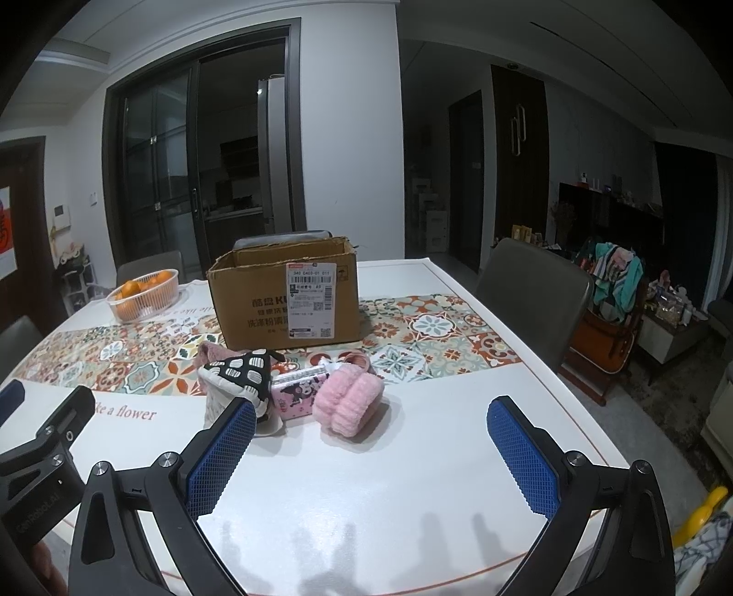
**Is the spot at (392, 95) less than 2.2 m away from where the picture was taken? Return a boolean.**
true

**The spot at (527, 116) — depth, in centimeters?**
Around 194.6 cm.

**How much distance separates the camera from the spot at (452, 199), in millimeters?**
Roughly 3368 mm from the viewpoint.

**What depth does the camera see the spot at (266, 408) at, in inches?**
10.9 in, roughly.

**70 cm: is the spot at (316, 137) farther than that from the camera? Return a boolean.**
true

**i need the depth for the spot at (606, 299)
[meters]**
Looks like 1.035 m.

